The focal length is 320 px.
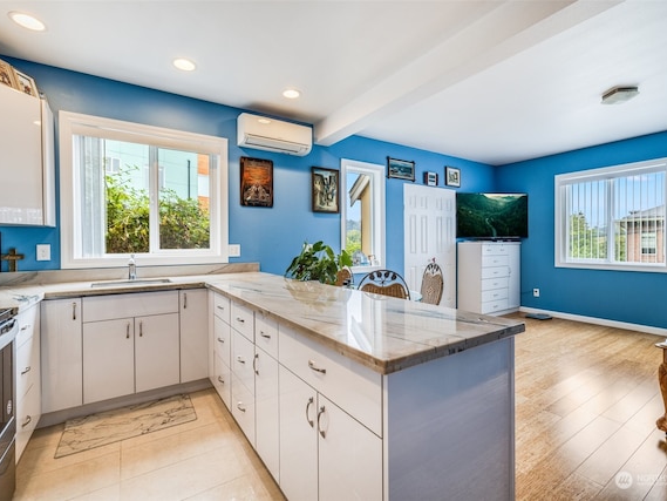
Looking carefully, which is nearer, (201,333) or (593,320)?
(201,333)

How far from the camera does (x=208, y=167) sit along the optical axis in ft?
10.1

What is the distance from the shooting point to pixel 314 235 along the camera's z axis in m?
3.62

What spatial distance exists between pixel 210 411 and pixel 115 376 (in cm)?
69

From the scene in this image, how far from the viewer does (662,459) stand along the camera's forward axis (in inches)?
68.6

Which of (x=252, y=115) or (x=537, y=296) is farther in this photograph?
(x=537, y=296)

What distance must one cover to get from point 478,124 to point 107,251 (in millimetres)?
4020

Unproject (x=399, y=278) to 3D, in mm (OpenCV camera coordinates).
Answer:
(593, 256, 2934)

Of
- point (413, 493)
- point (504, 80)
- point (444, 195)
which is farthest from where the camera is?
point (444, 195)

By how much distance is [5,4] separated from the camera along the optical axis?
68.3 inches

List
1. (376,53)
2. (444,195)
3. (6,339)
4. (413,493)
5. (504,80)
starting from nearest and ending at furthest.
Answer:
(413,493), (6,339), (376,53), (504,80), (444,195)

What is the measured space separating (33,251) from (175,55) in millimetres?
1741

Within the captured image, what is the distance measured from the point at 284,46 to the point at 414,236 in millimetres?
3129

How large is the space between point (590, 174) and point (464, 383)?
5.12m

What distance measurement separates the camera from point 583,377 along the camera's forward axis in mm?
2831

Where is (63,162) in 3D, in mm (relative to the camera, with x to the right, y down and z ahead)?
(-2029, -661, 2364)

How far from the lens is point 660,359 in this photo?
3261mm

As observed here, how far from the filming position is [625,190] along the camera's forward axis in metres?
4.47

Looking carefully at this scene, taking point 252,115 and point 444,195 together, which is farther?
point 444,195

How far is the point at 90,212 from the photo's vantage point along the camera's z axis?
8.43 ft

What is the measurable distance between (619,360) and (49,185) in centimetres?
516

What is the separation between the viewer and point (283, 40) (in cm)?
209

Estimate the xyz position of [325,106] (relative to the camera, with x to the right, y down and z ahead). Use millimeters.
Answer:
(-85, -1399, 3108)
